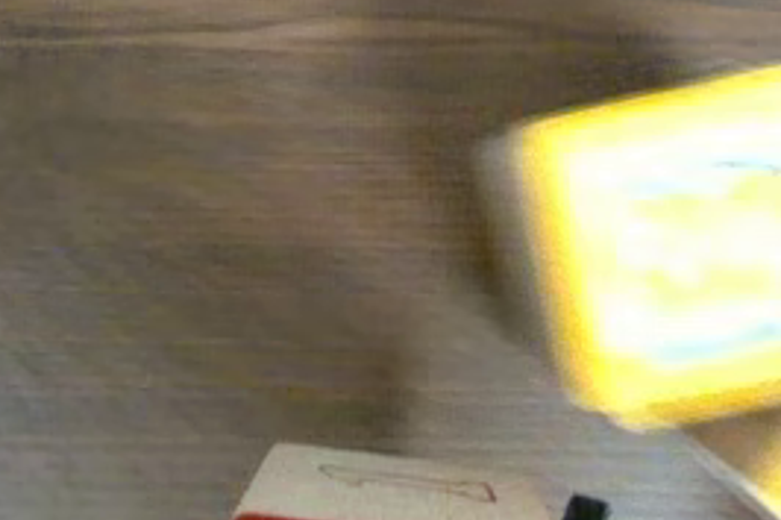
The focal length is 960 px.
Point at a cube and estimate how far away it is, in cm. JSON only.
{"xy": [691, 201], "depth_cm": 9.2}
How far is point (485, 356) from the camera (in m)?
0.13
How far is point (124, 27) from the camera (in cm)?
12.6
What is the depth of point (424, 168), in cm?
12.5
